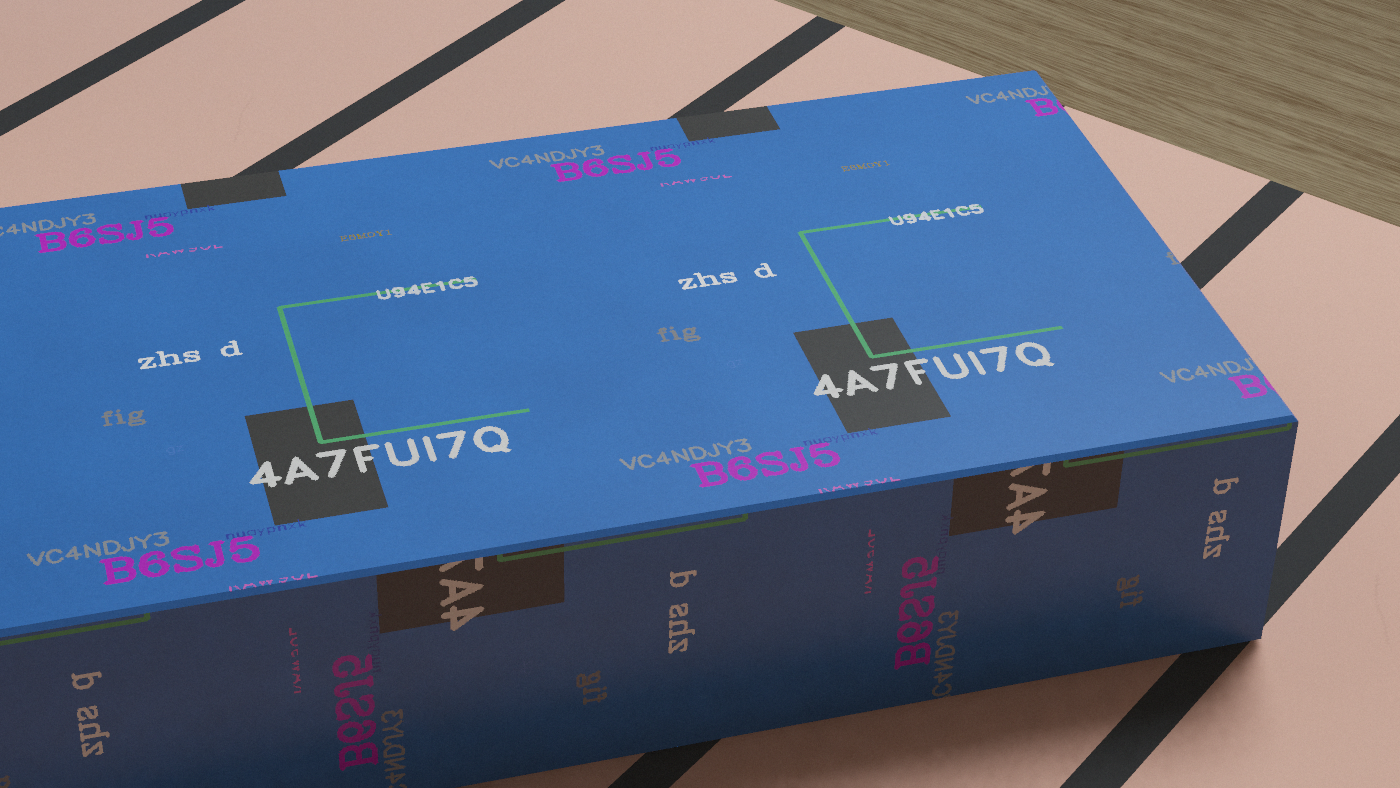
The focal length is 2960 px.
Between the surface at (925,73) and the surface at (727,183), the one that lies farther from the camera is the surface at (925,73).
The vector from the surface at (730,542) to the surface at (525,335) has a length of 5.4cm.
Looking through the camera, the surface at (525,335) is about 46.4cm away.
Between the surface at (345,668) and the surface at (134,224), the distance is 10.1cm.
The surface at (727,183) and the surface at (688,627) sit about 9.3cm from each other.
